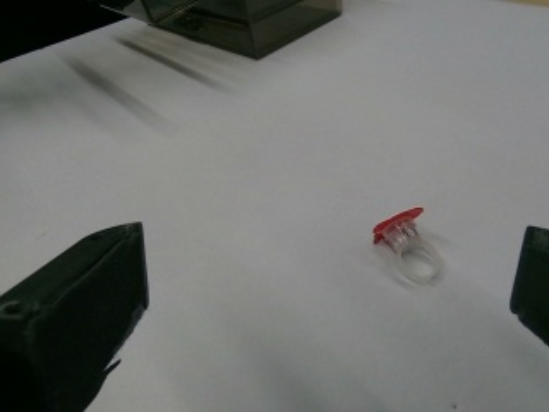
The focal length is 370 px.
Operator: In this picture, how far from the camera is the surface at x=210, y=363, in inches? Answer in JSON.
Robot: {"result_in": 6.4}
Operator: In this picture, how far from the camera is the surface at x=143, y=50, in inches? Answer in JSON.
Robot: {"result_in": 17.6}
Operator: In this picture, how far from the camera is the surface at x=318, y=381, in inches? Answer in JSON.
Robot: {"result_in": 5.8}
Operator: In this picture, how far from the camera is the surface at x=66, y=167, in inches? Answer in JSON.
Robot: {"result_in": 11.7}
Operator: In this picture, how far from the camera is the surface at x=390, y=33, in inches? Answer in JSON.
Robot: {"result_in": 14.1}
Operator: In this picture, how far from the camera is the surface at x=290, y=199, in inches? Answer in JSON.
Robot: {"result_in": 8.8}
